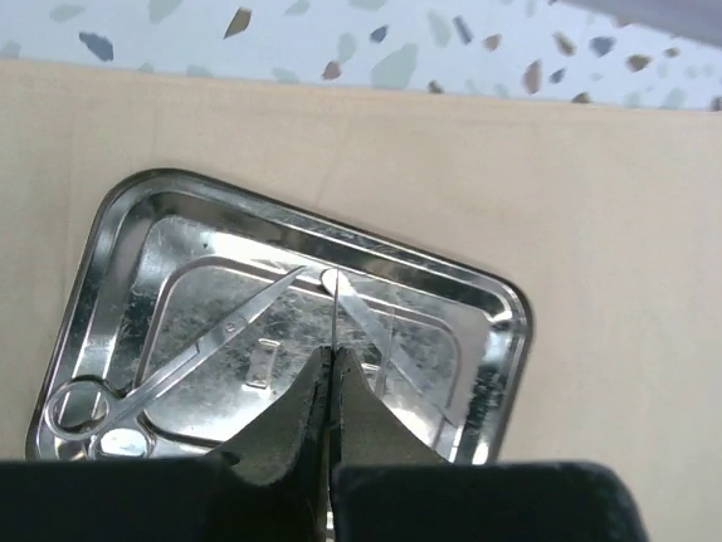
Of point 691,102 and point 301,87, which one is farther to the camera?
point 691,102

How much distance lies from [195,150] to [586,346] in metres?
0.27

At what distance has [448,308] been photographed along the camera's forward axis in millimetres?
286

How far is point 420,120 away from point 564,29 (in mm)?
119

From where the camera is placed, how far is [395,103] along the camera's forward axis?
0.27 m

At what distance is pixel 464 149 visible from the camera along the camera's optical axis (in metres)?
0.28

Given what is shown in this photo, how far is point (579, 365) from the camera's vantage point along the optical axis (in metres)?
0.32

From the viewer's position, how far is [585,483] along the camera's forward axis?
0.107ft

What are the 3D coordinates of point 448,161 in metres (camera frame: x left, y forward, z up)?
(-0.050, 0.281, 0.063)

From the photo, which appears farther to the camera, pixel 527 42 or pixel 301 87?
pixel 527 42

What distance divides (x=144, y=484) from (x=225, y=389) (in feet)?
0.74

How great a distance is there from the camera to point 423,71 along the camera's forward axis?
0.902 ft

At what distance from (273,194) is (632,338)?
26.2cm

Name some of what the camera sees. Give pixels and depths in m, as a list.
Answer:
- scissors (199, 345): 0.242 m
- steel tray (105, 237): 0.224 m

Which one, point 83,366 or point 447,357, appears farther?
point 447,357

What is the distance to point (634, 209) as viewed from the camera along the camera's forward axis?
329 millimetres

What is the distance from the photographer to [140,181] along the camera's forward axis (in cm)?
22.8

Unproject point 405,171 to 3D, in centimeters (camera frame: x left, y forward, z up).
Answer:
(-2.5, 27.3, 5.5)
